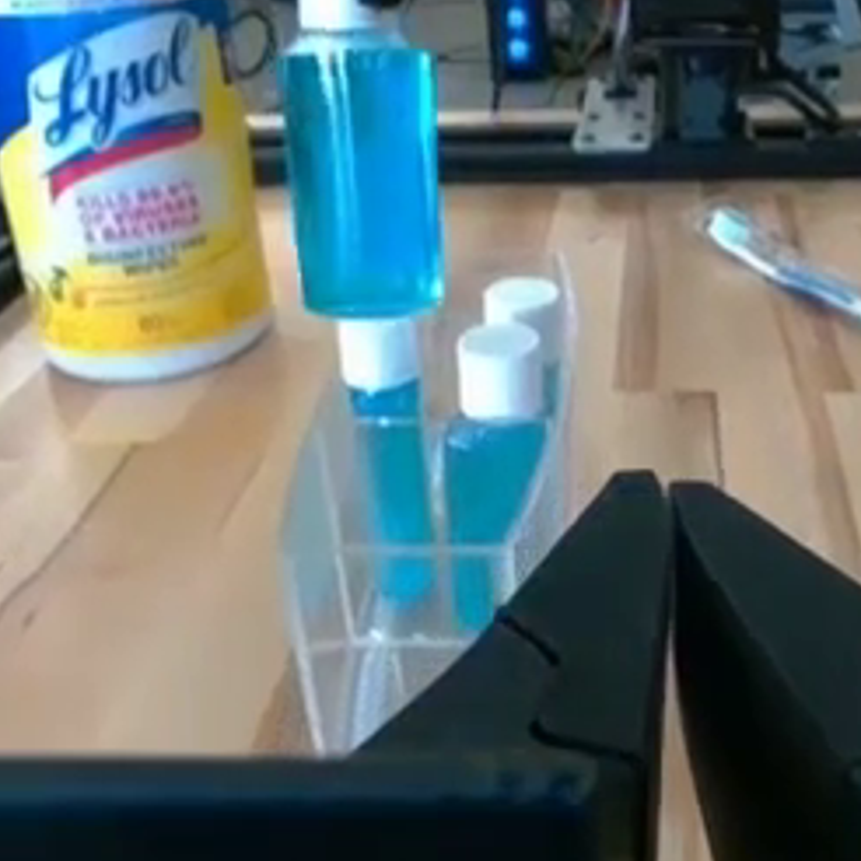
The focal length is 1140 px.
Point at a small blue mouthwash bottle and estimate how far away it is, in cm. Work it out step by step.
Position in the image: (351, 71)
Opposite edges: (286, 130), (437, 124)
Size in pixels = √((437 − 286)² + (130 − 124)²) = 151 px
True size ≈ 3.5 cm
Distance from the camera = focal length × true size / size in pixels = 1140 × 3.5 / 151 = 26.4 cm
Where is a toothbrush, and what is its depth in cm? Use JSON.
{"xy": [747, 243], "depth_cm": 60.1}
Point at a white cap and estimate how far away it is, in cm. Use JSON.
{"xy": [376, 337], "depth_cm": 29.3}
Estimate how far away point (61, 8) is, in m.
0.44
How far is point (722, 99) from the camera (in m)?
0.72
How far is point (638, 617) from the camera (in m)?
0.07
